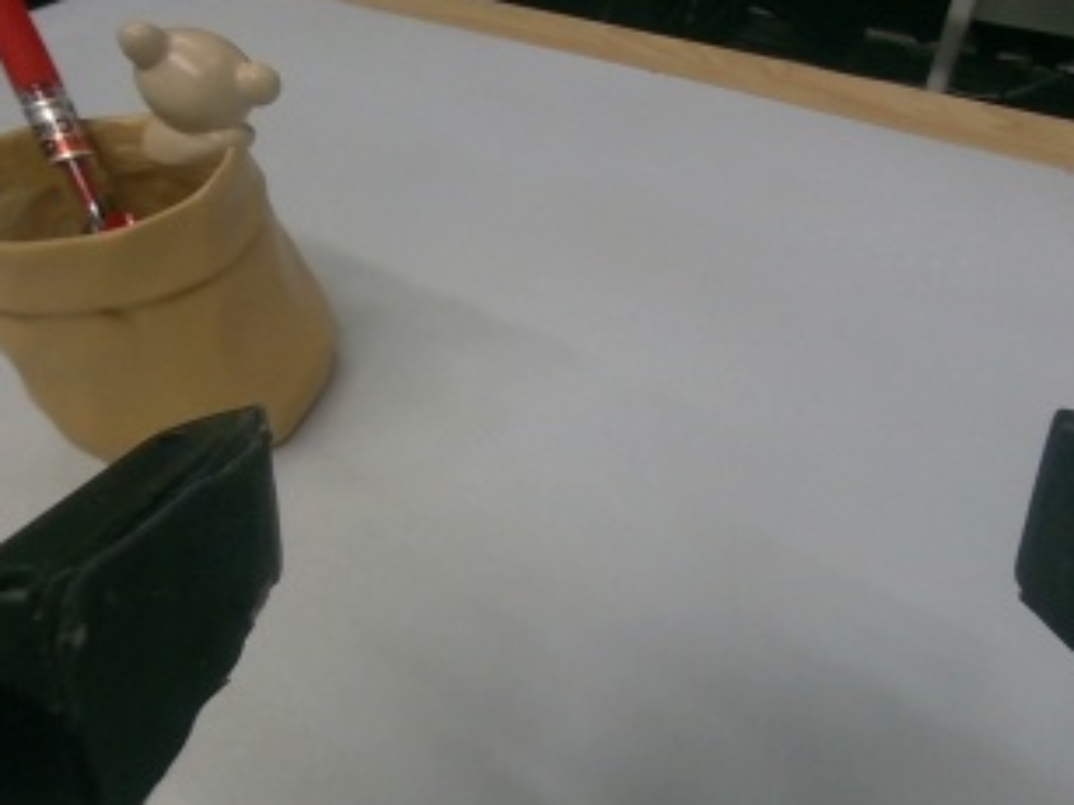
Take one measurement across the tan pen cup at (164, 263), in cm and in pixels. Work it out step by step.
Physical size ≈ 7.4 cm
Edge pixels: (20, 367), (264, 192)
Size in pixels = √((264 − 20)² + (367 − 192)²) = 300 px
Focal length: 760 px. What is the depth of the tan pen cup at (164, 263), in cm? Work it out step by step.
Distance = focal length × physical size / size in pixels = 760 × 7.4 / 300 = 18.7 cm
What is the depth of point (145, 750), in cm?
6.3
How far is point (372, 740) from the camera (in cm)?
16.4
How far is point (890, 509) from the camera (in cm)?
20.2
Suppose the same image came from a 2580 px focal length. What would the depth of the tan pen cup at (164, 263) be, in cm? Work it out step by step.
Distance = focal length × physical size / size in pixels = 2580 × 7.4 / 300 = 63.6 cm
